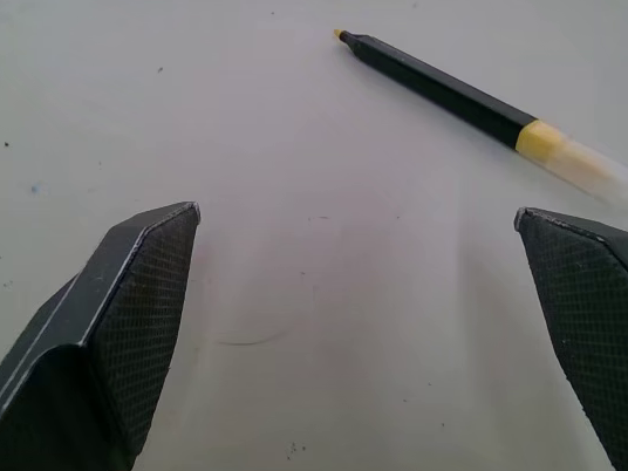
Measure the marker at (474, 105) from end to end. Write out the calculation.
Physical size: about 13.4 cm
Edges: (336, 29), (626, 190)
Size in the image = sqrt((626 - 336)^2 + (190 - 29)^2) = 332 px
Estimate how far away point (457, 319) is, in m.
0.12
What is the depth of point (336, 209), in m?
0.15
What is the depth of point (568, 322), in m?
0.08
